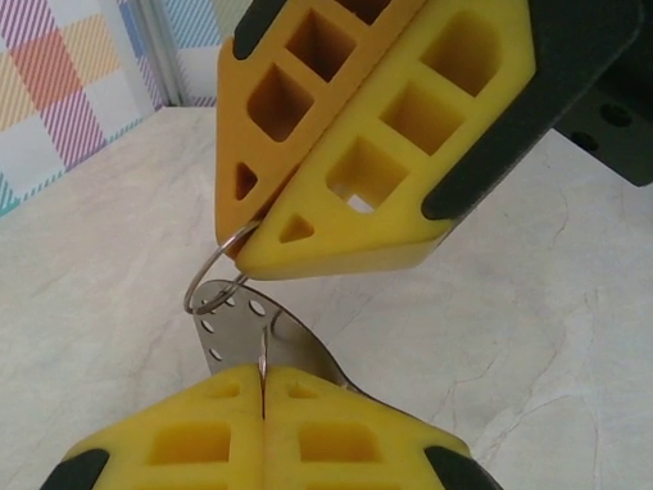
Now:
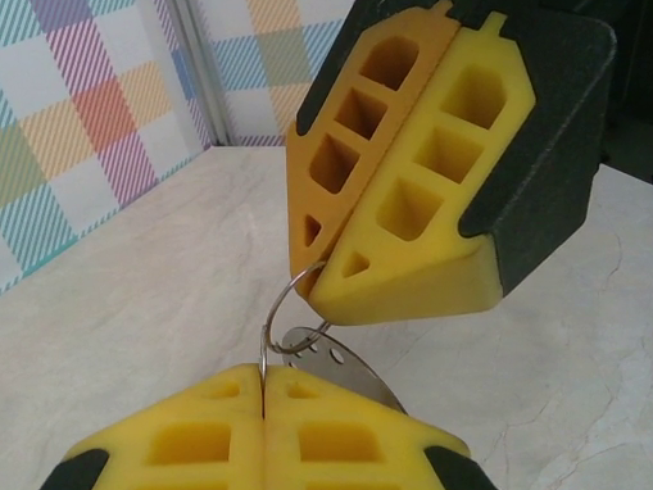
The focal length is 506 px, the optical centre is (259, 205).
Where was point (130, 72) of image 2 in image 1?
[74, 25]
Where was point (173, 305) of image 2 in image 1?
[120, 270]
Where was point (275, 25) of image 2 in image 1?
out of view
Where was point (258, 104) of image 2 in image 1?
[212, 63]
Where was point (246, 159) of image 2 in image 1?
[199, 120]
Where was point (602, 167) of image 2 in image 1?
[551, 129]
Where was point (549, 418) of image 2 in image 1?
[496, 374]
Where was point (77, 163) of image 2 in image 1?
[17, 122]
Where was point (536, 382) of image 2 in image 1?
[485, 339]
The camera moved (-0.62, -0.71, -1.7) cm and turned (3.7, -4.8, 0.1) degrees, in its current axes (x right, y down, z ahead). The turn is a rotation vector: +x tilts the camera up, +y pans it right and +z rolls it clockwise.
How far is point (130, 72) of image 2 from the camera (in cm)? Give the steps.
Match in image 1: (74, 25)
Lens distortion: small
Without the rotation = (74, 25) rotated by (-3.7, 4.8, -0.1) degrees = (124, 65)
Disparity in y = 65 - 72 = -7 px, too small to triangulate
Depth by eye: about 78.8 cm
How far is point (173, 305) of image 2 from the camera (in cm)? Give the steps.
Match in image 1: (120, 270)
Lens distortion: small
Without the rotation = (120, 270) rotated by (-3.7, 4.8, -0.1) degrees = (164, 302)
Disparity in x = 164 - 173 = -9 px, too small to triangulate
Depth by eye: about 48.3 cm
